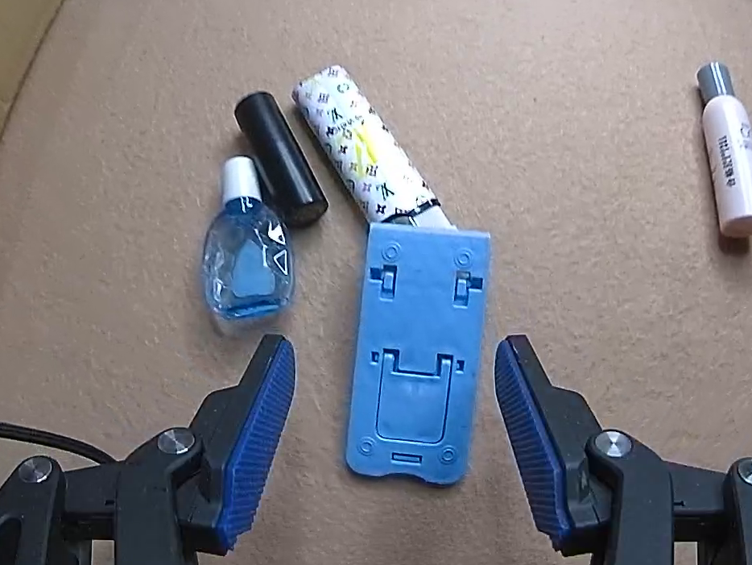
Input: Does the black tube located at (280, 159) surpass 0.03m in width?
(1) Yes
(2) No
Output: 2
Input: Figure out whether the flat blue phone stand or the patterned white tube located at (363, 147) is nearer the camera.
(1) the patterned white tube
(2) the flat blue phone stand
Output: 2
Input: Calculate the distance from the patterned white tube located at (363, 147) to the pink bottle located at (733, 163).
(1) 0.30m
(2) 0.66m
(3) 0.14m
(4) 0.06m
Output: 3
